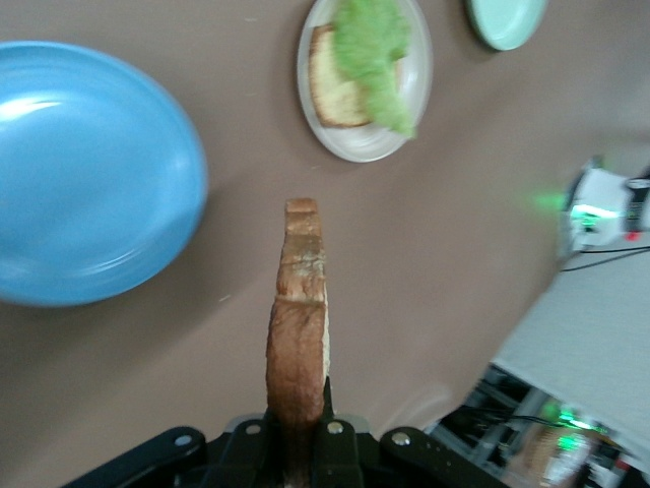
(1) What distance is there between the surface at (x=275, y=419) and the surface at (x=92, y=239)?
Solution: 29.1 cm
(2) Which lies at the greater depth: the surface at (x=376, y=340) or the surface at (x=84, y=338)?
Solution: The surface at (x=376, y=340)
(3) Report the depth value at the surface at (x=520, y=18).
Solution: 60.3 cm
